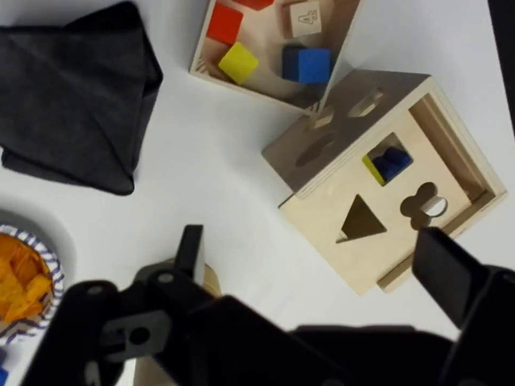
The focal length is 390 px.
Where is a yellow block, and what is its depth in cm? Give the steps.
Position in the image: (238, 63)
Opposite edges: (228, 75), (249, 51)
Span in pixels = √((249 − 228)² + (75 − 51)²) = 32 px
Physical span ≈ 3.1 cm
Distance from the camera = focal length × physical span / span in pixels = 390 × 3.1 / 32 = 37.8 cm
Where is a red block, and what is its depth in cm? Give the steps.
Position in the image: (226, 16)
Opposite edges: (211, 20), (239, 29)
Span in pixels = √((239 − 211)² + (29 − 20)²) = 29 px
Physical span ≈ 2.8 cm
Distance from the camera = focal length × physical span / span in pixels = 390 × 2.8 / 29 = 37.7 cm
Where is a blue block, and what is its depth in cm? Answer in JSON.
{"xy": [305, 60], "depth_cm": 37.0}
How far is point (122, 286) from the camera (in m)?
0.485
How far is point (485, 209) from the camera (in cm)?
35.9
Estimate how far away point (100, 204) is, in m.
0.447
